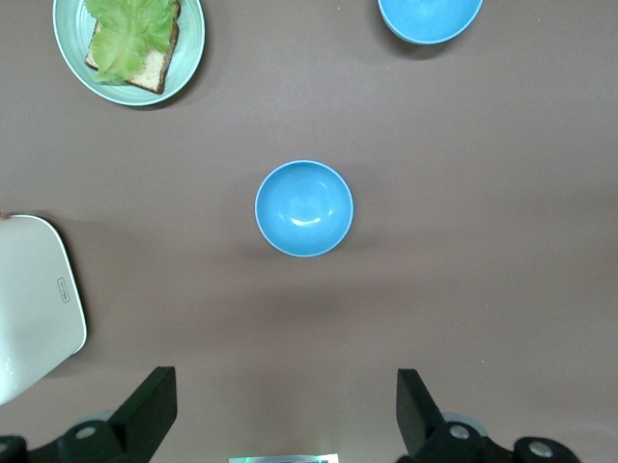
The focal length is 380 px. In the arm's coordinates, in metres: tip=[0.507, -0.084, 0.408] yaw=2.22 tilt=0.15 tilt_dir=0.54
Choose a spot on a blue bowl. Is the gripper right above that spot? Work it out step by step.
Blue bowl: pixel (303, 200)
Going straight down, the gripper lands at: (309, 214)
Error right in the picture ≈ -0.008 m
Error up in the picture ≈ 0.021 m
Picture right, in the arm's axes = (cos(yaw), sin(yaw)) = (cos(2.22), sin(2.22)) = (-0.605, 0.797)
Picture up, in the arm's axes = (-sin(yaw), cos(yaw)) = (-0.797, -0.605)
Move = error right × picture right + error up × picture up = -0.008 × (-0.605, 0.797) + 0.021 × (-0.797, -0.605) = (-0.012, -0.019) m
Target = tip + move = (0.507, -0.084) + (-0.012, -0.019) = (0.495, -0.103) m
Length of the move = √((-0.012)² + (-0.019)²) = 0.022 m
Lined up (within 0.02 m)? 0.022 ≥ 0.02, so no
